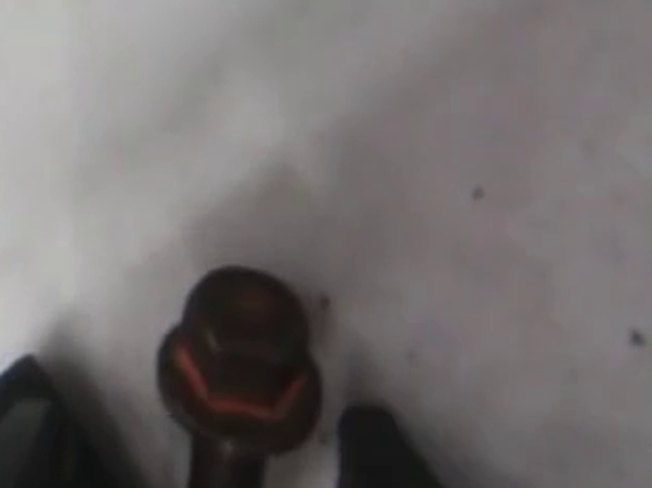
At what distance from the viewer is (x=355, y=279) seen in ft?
0.377

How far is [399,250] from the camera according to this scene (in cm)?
11.3

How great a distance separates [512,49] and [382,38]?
13 millimetres

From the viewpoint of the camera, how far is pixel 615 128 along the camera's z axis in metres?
0.103

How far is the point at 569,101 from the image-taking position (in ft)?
0.337

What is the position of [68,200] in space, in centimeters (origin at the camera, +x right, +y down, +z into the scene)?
(-3.1, -0.5, 12.1)

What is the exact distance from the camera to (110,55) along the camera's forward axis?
113mm

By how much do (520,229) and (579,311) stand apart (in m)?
0.010

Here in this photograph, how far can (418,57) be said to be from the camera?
0.103 m

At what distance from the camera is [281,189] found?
0.113m

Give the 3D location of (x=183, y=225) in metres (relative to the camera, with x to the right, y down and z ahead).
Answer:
(-0.016, -0.002, 0.118)

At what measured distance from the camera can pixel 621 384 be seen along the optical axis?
0.365 feet

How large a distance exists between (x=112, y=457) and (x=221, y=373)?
1.32 inches

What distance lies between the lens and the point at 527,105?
0.341 ft

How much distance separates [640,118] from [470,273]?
2.3 centimetres

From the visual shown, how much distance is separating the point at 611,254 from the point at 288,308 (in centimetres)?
3.3

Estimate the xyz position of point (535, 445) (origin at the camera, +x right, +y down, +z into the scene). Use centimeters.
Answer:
(2.2, 2.1, 11.6)
